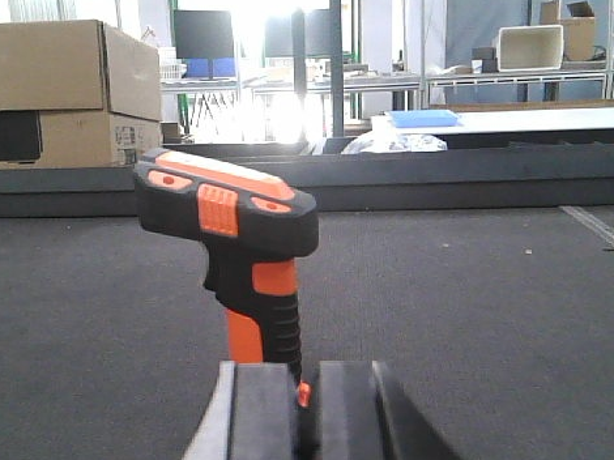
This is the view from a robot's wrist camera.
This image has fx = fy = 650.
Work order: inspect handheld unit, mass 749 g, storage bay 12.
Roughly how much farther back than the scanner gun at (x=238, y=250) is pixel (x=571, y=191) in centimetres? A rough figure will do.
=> 56 cm
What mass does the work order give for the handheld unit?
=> 749 g
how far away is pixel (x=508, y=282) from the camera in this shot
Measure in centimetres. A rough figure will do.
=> 65 cm
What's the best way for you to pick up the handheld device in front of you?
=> Close your gripper gently around its upright handle and keep it level as you lift.
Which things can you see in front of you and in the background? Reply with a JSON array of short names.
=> ["handheld device", "dark tabletop", "cardboard boxes", "metal shelves", "white bin", "gripper fingers"]
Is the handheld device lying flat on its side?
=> No, it is standing upright.
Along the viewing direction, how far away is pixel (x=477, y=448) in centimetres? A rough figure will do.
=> 39 cm
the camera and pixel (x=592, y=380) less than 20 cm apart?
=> No
